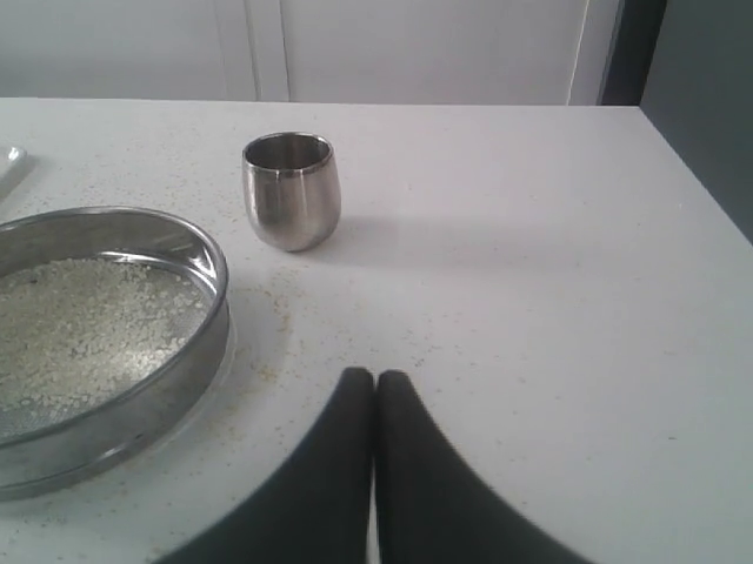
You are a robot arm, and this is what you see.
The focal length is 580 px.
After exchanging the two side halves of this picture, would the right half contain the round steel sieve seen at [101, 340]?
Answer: Yes.
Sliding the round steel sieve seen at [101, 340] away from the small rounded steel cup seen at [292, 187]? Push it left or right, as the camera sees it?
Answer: Left.
